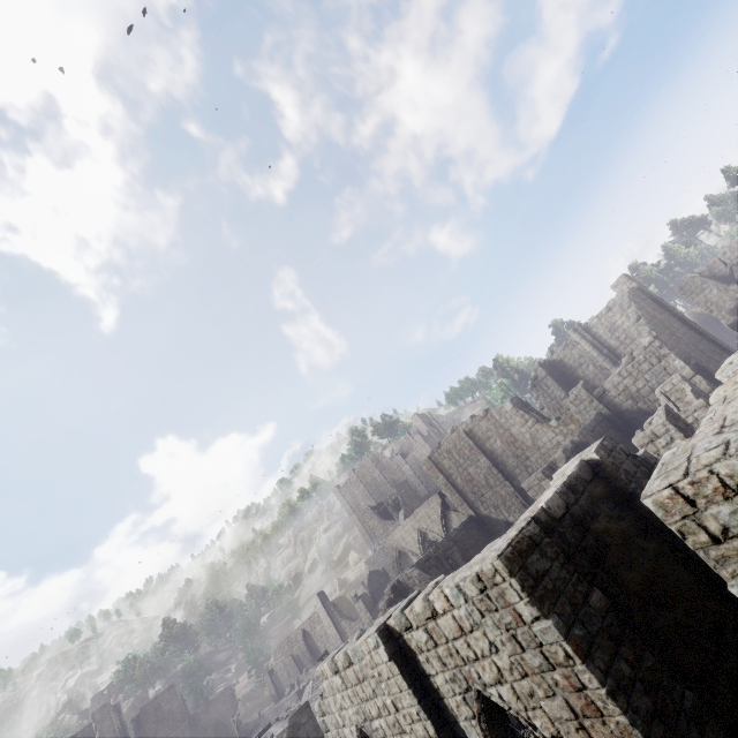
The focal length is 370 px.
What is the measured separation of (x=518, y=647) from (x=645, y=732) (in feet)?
5.53

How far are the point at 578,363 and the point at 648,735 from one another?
3126cm

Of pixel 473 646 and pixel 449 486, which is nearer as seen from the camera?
pixel 473 646

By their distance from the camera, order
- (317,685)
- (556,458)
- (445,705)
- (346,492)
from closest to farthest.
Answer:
(445,705) < (556,458) < (317,685) < (346,492)

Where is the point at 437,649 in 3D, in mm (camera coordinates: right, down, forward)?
(1495, 6117, 8039)

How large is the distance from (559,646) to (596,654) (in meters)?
0.53

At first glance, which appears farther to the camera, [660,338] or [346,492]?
[346,492]

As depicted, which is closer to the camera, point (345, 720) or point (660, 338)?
point (345, 720)

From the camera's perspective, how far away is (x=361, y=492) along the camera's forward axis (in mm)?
64188

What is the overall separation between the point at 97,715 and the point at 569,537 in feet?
186

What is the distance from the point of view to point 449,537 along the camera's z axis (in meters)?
28.9

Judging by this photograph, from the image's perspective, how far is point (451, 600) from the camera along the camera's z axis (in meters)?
7.40

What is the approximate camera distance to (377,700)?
10359 mm

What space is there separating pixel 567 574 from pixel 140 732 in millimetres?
70051

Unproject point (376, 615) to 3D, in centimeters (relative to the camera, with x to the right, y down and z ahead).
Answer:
(80, 2640, 3956)

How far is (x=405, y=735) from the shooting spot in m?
9.71

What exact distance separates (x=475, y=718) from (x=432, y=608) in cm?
234

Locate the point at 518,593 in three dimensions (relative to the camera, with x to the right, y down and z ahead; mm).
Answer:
(2343, 3519, 5789)

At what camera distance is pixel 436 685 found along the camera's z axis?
27.3ft

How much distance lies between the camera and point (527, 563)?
607cm

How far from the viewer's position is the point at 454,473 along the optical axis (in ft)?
106

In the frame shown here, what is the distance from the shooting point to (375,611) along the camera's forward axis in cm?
3966

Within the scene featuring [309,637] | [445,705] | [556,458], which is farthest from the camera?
[309,637]
